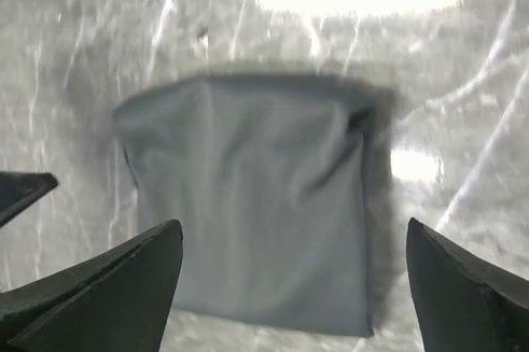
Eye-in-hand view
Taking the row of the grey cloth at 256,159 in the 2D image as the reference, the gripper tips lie below it.
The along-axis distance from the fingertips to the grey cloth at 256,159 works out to 11 centimetres.
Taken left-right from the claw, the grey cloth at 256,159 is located 3 centimetres to the left.
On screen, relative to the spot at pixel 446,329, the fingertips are higher.
